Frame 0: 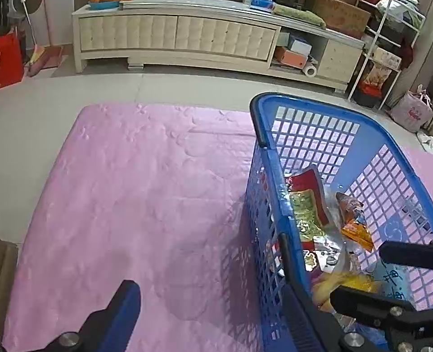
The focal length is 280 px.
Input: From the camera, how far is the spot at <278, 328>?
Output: 177 mm
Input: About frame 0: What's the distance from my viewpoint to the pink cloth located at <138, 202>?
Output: 307 mm
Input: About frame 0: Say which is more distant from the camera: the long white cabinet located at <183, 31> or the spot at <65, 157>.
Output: the long white cabinet located at <183, 31>
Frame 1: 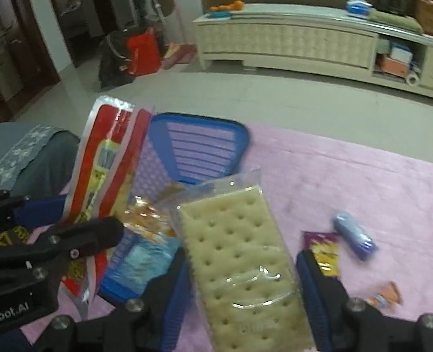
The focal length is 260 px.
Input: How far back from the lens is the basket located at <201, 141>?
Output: 387 mm
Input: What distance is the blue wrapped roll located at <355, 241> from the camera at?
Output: 312 mm
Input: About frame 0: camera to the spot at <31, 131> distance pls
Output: 1014 mm
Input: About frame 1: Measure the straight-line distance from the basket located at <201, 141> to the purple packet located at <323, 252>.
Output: 236 mm
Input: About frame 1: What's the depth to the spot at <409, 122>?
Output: 1089 mm
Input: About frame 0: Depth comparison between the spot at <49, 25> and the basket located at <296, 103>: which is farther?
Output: the spot at <49, 25>
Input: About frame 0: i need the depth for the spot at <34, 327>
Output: 185 mm
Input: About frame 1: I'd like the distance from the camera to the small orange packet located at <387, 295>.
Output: 246 mm
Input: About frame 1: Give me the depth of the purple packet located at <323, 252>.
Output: 322 mm
